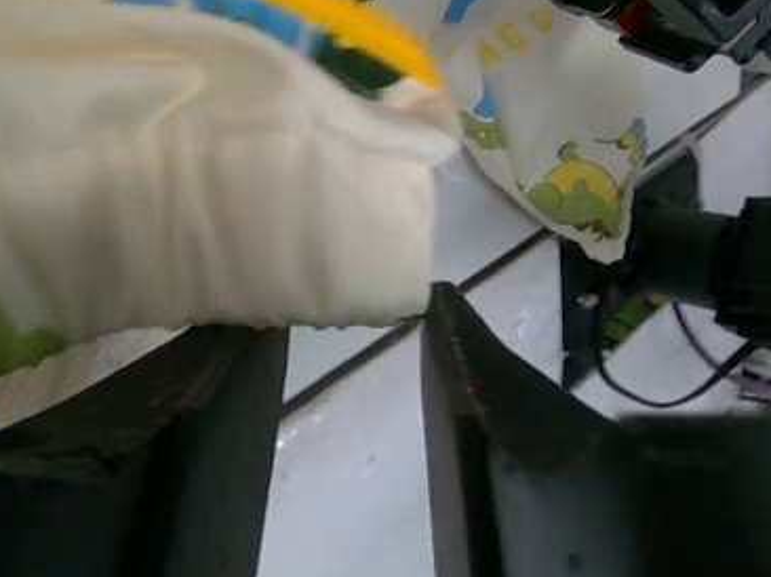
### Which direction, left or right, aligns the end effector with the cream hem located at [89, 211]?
left

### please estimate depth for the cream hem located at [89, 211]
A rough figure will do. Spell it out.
twelve centimetres

